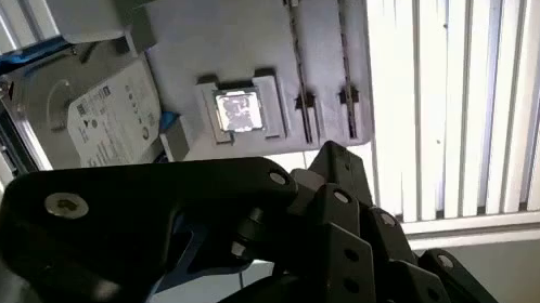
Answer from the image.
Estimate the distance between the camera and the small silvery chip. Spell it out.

Fourteen inches

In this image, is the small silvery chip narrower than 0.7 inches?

Nope

